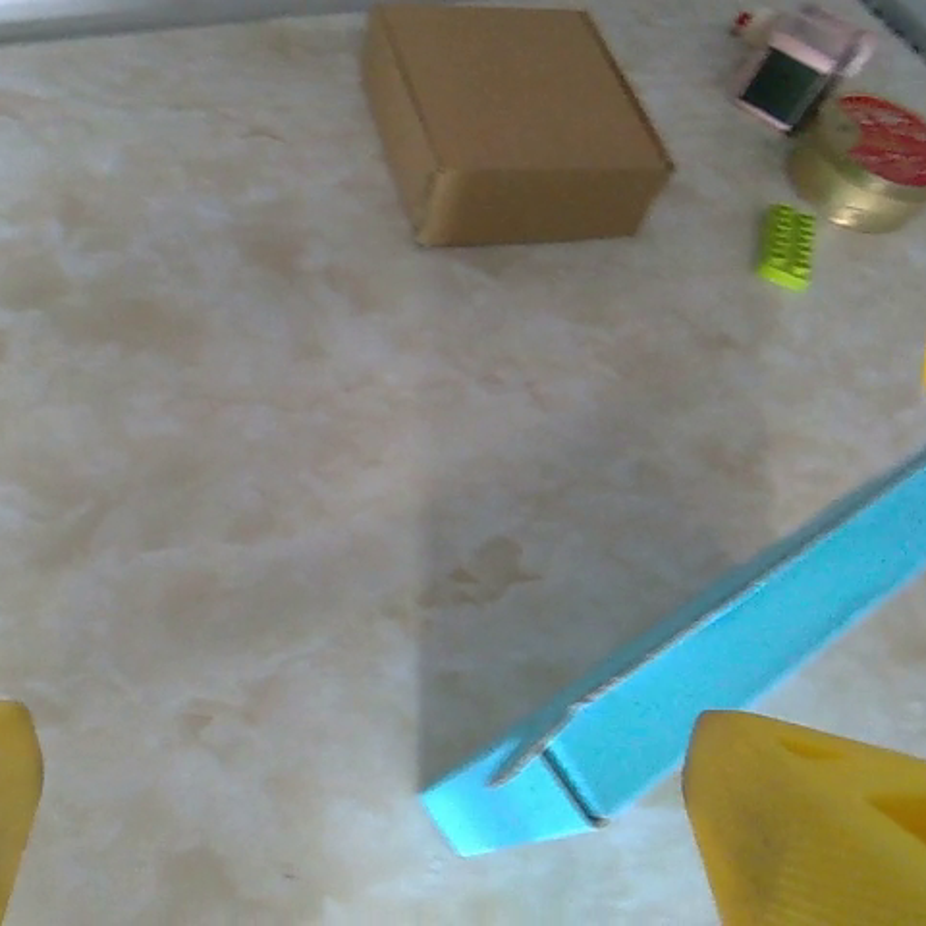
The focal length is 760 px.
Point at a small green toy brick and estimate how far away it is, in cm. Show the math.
Location: (786, 261)
Opposite edges: (762, 244), (812, 250)
Span in the image = sqrt((812 - 762)^2 + (250 - 244)^2) = 50 px
Physical span ≈ 3.3 cm
Distance = focal length * physical span / span in the image = 760 * 3.3 / 50 = 50.2 cm
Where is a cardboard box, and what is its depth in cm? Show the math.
Location: (516, 130)
Opposite edges: (377, 124), (649, 124)
Span in the image = 649 - 377 = 272 px
Physical span ≈ 16.6 cm
Distance = focal length * physical span / span in the image = 760 * 16.6 / 272 = 46.4 cm
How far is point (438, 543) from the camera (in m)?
0.359
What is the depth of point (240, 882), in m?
0.279
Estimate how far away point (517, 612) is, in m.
0.348
